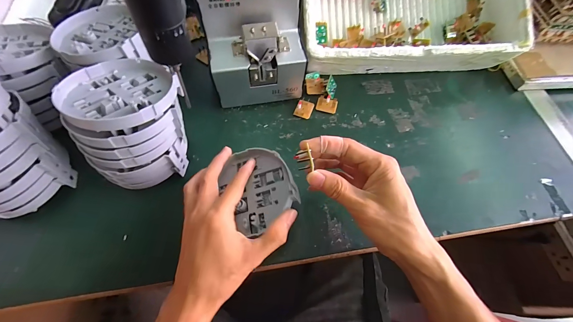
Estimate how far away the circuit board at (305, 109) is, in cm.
38.7
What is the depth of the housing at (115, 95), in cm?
25.7
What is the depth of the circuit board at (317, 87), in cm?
40.2
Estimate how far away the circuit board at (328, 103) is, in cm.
39.2
